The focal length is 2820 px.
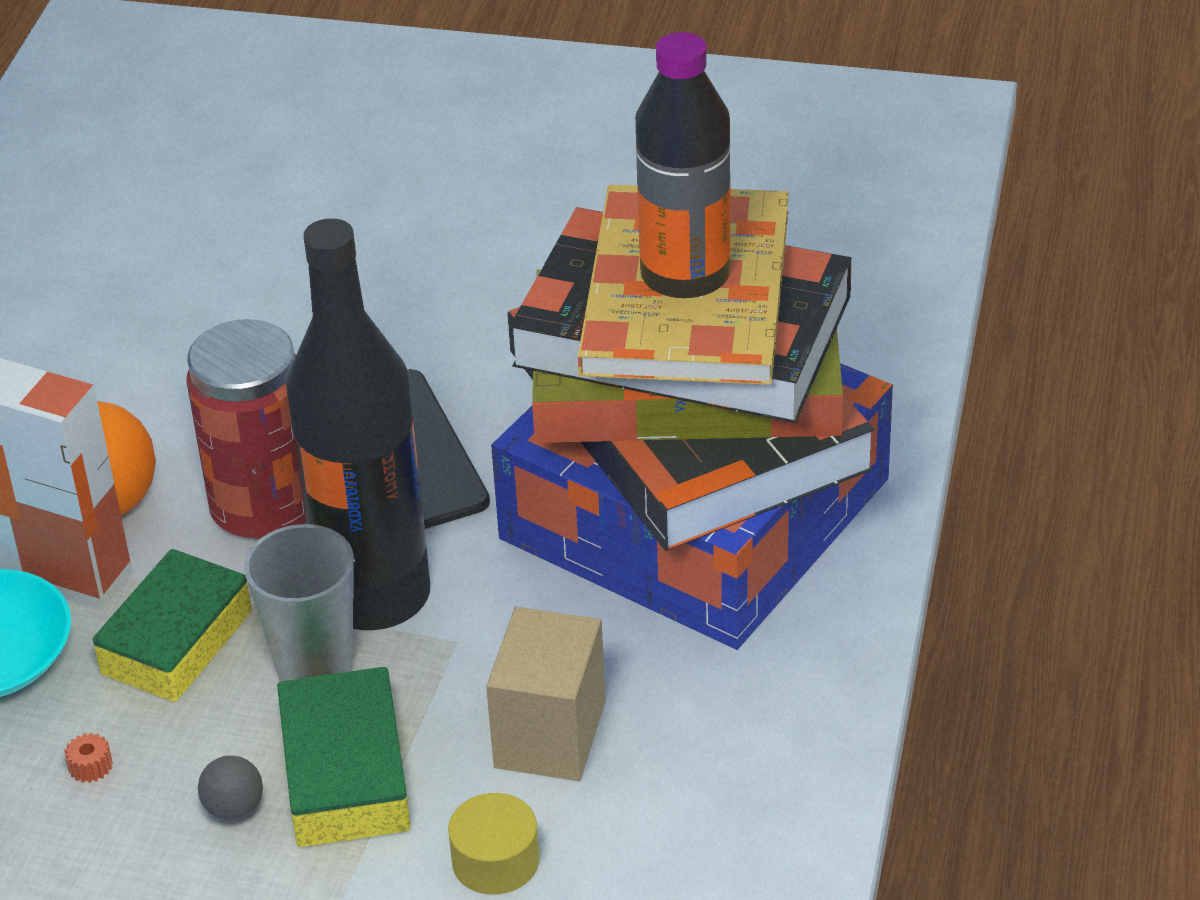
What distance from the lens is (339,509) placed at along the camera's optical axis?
1784 mm

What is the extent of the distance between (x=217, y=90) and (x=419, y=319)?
350mm

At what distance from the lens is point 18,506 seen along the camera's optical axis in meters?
1.842

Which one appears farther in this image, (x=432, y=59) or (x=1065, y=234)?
(x=1065, y=234)

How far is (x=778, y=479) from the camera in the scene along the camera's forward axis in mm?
1789

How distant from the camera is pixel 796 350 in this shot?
5.762 ft

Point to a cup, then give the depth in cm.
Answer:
[304,599], 174.0 cm

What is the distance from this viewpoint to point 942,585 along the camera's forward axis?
8.939 feet

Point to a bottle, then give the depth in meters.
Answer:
[358,436], 1.741 meters

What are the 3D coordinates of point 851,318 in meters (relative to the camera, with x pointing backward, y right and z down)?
(-2.074, 0.185, -0.097)

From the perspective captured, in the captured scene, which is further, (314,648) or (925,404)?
(925,404)

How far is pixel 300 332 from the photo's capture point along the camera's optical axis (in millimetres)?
2085

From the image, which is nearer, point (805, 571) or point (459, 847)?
point (459, 847)

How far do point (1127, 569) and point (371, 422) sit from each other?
1.196 m

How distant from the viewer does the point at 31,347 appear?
2.083m

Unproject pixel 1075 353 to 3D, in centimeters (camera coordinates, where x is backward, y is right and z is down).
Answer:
(-296.9, 50.0, -10.1)

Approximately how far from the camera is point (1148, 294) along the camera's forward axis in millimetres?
3036

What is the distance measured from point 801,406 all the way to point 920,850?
0.828 metres

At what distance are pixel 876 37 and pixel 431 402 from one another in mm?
1544
